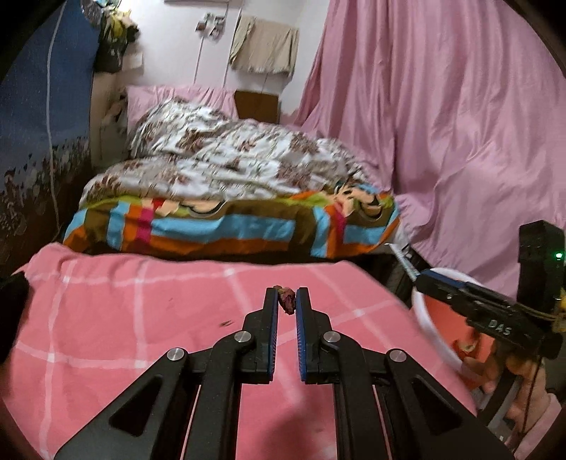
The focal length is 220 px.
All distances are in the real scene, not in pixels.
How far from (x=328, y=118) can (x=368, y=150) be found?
46.5 centimetres

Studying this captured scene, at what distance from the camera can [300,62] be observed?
1834mm

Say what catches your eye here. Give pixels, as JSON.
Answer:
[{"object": "dried rosebud", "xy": [287, 300]}]

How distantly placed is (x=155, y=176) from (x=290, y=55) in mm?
2309

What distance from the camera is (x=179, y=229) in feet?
1.587

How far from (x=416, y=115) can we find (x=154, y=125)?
1362 millimetres

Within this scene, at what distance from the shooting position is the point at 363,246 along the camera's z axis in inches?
28.33

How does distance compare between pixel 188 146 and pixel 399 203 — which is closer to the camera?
pixel 399 203

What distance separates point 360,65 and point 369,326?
4.911ft

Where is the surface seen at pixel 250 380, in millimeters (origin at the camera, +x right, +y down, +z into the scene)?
(-11, 49, 63)

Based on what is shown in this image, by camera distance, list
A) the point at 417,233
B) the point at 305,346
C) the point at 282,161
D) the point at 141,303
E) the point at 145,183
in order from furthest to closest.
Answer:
the point at 282,161
the point at 417,233
the point at 145,183
the point at 141,303
the point at 305,346

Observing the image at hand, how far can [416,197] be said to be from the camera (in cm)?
71.6

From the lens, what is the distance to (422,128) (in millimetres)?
760

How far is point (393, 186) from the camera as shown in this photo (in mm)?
1099

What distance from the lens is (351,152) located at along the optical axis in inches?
45.01

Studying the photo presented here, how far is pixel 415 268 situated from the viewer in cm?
71.5

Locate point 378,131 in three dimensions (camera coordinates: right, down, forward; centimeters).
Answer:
(53.2, -60.0, 103.5)

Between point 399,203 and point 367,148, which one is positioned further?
point 367,148
